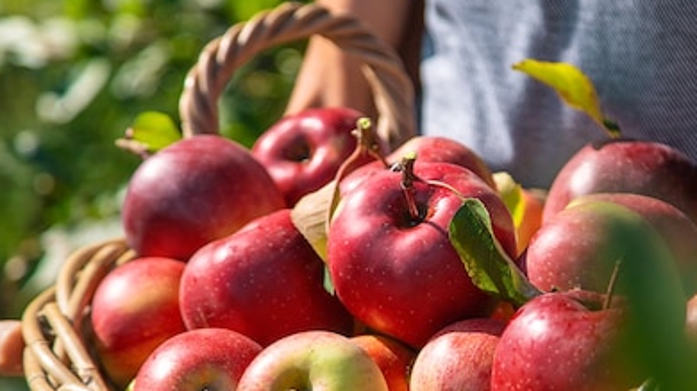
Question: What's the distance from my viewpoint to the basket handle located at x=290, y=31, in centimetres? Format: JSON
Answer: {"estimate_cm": 105.0}

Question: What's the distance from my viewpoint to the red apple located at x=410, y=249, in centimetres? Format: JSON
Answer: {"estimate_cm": 86.6}

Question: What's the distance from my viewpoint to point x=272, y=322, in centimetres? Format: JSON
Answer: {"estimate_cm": 90.5}

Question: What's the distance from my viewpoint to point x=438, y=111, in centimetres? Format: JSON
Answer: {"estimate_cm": 117.8}

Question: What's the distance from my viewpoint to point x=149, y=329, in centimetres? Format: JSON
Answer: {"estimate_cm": 94.2}

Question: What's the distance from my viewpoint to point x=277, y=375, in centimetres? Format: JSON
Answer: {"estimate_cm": 83.9}

